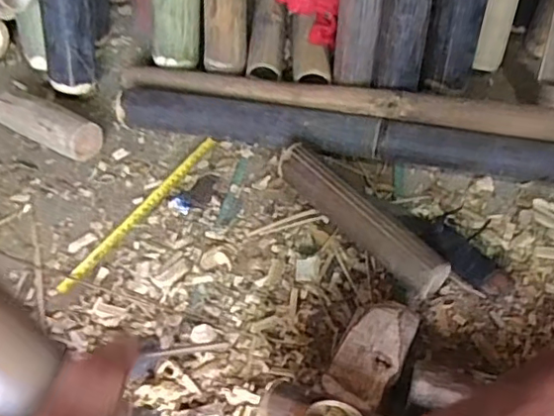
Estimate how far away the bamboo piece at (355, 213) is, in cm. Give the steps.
Edges: (285, 149), (438, 291)
Physical size: about 26.7 cm
Apparent size = sqrt((438 - 285)^2 + (291 - 149)^2) = 209 px
Focal length: about 580 px
Distance from the camera = focal length * physical size / apparent size = 580 * 26.7 / 209 = 74.1 cm
